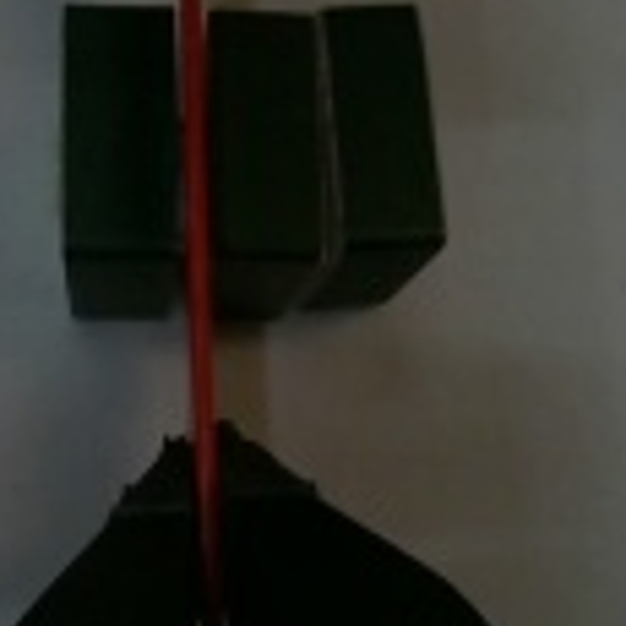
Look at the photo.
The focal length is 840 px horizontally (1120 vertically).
sensor-to-joined blocks @ (122,155) distance: 12.9 centimetres
farther from lens, the spot at pixel (449,296) or the spot at pixel (182,176): the spot at pixel (449,296)
closest to lens, the spot at pixel (421,209) or the spot at pixel (525,498): the spot at pixel (421,209)
range to the spot at pixel (454,204): 18.0 centimetres
lens-to-spot at pixel (253,416) distance: 16.1 centimetres
the spot at pixel (519,46) z distance from camera: 19.1 centimetres
